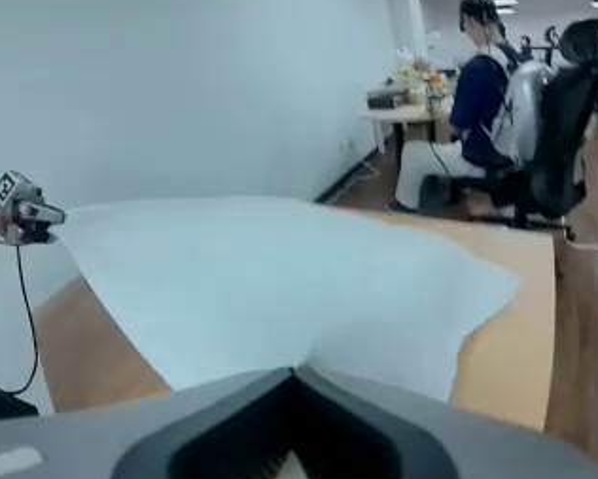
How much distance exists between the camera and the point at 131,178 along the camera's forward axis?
1.22 m

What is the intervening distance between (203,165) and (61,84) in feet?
2.67

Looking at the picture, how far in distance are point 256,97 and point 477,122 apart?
1306 mm

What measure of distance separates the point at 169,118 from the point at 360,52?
2.29 m

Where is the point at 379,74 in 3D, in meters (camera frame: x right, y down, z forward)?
(0.957, -1.938, 3.012)

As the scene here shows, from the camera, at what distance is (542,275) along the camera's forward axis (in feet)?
1.36

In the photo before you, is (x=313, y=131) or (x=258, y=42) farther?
(x=313, y=131)

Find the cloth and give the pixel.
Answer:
(256, 279)

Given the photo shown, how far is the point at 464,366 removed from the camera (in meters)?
0.34

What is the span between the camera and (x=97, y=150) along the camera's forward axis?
106.4cm

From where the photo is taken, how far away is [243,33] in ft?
5.00

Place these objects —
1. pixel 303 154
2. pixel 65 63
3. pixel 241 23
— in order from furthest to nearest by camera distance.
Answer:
pixel 303 154 > pixel 241 23 > pixel 65 63

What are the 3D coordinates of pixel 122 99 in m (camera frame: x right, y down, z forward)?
(-0.813, -0.640, 1.099)

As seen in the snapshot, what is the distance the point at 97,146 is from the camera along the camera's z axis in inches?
41.81

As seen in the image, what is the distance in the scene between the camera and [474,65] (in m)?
1.01

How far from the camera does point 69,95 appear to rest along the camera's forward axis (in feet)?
3.00

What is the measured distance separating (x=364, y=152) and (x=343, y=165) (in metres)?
0.48

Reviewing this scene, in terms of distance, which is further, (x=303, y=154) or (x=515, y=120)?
(x=303, y=154)
